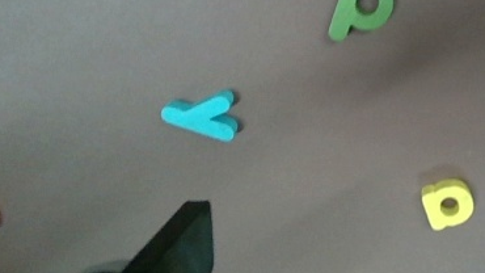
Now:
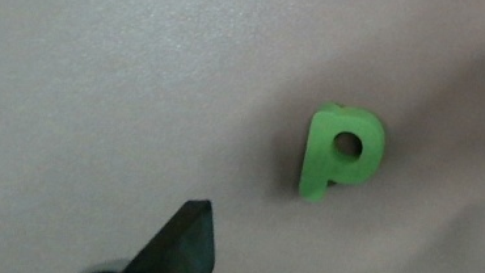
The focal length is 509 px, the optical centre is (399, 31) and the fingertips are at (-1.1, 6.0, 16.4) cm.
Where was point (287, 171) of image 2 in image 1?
[319, 18]
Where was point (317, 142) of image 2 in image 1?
out of view
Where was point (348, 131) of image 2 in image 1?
out of view
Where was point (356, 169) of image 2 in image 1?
[372, 20]
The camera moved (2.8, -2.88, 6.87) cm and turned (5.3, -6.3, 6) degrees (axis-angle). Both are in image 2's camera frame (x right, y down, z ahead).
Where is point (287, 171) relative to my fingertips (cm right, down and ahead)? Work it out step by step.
In image 1: (319, 18)
Lens distortion: small
With the camera's turn undone = (319, 18) rotated by (-5.3, 6.3, -6) degrees = (377, 70)
Disparity in y = 70 - 171 = -101 px
Pixels from centre = 70 - 31 = 39 px
Depth = (focal length × move down - pixels from centre × move ahead) / disparity = (509 × (-2.88) - 39 × 6.87) / (-101) = (-1465.92 - 267.93) / (-101) = -1733.85 / (-101) = 17.2 cm
Right of the camera = (x - centre x) × depth / focal length = (287 - 399) × 17.2 / 509 = -3.8 cm
Down from the camera = (y - centre y) × depth / focal length = (171 - 31) × 17.2 / 509 = 4.7 cm
From the fingertips = (right, down, depth) - fingertips = (-3.8, 4.7, 17.2) - (-1.1, 6.0, 16.4) = (-2.7, -1.3, 0.8) cm
Between the fingers? maybe
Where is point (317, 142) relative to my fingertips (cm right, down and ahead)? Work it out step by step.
In image 1: out of view, so can't triangulate
Depth ≈ 16.4 cm
Right of the camera = (x - centre x) × depth / focal length = (317 - 399) × 16.4 / 509 = -2.6 cm
Down from the camera = (y - centre y) × depth / focal length = (142 - 31) × 16.4 / 509 = 3.6 cm
From the fingertips = (right, down, depth) - fingertips = (-2.6, 3.6, 16.4) - (-1.1, 6.0, 16.4) = (-1.5, -2.4, 0.0) cm
Between the fingers? no
